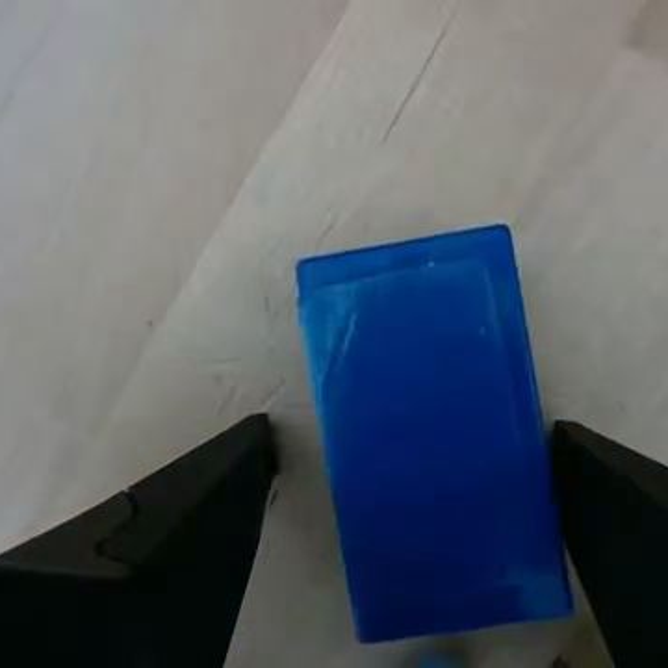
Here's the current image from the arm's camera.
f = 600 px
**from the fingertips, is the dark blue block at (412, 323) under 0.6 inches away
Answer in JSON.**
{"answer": false}

